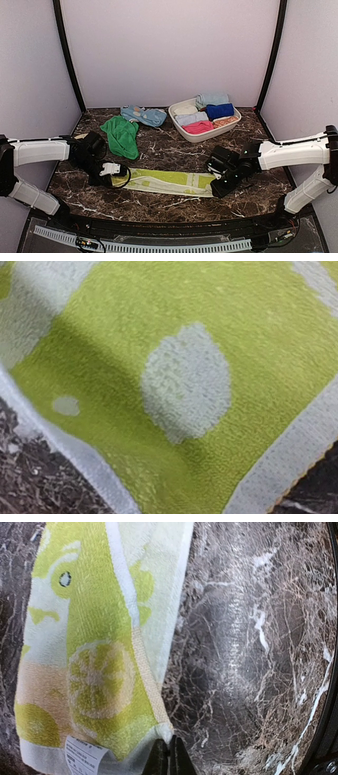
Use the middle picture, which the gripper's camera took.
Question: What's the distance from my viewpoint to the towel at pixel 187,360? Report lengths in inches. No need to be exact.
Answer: around 4 in

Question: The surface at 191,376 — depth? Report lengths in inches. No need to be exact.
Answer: around 4 in

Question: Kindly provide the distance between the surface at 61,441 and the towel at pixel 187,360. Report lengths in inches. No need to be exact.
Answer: around 2 in

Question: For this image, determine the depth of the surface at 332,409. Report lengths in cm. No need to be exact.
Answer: around 10 cm

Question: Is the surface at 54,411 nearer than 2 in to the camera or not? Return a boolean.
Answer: false

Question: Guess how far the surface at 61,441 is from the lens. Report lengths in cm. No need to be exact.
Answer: around 12 cm

